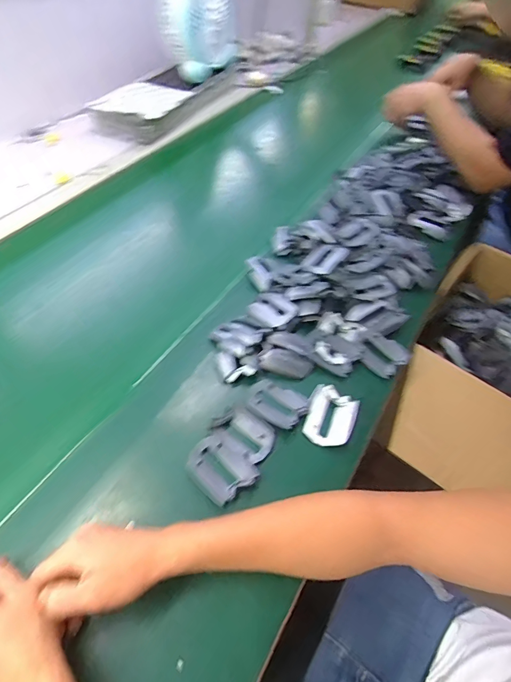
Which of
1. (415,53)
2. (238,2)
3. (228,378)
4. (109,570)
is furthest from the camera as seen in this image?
(415,53)

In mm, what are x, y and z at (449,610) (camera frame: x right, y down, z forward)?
(235, 326, 476)

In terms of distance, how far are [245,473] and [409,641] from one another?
281 mm

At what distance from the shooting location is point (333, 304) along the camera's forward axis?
632 millimetres

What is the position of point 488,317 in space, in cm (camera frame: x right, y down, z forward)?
(48.4, -4.9, 81.7)

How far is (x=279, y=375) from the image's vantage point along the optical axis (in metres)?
0.562

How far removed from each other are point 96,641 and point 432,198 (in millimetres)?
918

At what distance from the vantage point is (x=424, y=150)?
0.929m

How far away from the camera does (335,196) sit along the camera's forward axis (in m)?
0.777

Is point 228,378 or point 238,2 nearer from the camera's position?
point 228,378

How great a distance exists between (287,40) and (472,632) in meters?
1.742

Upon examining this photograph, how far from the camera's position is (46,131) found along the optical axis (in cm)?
91.7

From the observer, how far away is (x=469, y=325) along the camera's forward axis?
821mm

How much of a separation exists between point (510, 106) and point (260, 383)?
3.504 ft

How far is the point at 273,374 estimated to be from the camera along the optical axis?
1.841 feet

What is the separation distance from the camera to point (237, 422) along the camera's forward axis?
1.668ft

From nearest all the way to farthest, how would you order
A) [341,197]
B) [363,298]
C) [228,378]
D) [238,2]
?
[228,378], [363,298], [341,197], [238,2]

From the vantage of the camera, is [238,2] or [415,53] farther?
[415,53]

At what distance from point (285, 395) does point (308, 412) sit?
0.128 feet

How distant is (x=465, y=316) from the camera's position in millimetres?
828

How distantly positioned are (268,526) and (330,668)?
239 millimetres

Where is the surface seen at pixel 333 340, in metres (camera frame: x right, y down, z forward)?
(0.116, -0.001, 0.589)

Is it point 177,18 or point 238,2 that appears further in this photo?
point 238,2
